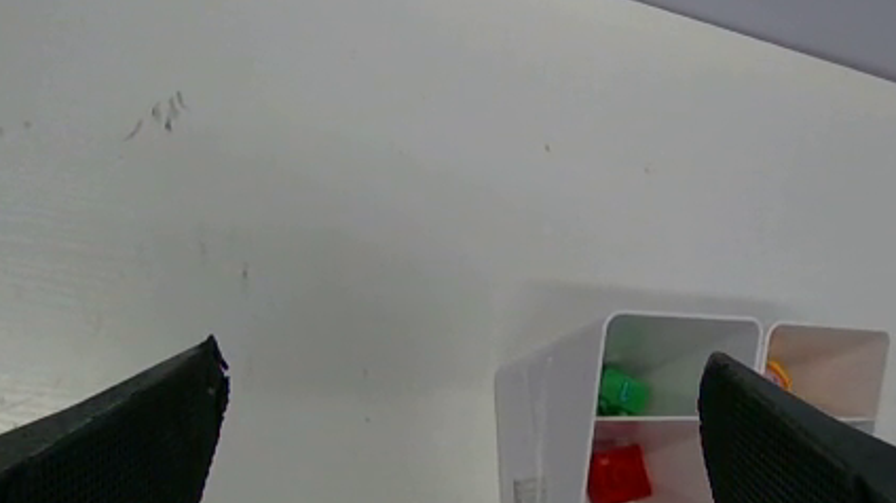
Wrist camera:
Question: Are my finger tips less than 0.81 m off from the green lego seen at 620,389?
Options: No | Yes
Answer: Yes

